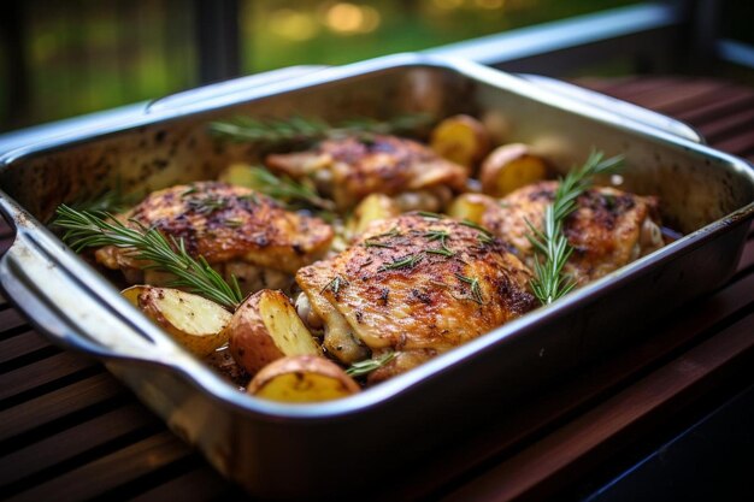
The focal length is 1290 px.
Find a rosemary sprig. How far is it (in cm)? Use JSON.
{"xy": [313, 128], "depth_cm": 81.5}
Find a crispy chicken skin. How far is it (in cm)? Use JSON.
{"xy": [414, 290], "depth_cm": 63.3}
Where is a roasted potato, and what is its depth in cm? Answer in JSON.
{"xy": [302, 381], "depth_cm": 56.2}
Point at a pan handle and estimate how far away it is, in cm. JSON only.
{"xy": [617, 107], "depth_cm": 79.6}
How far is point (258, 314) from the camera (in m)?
0.610
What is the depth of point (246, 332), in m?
0.606
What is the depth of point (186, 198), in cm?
71.1
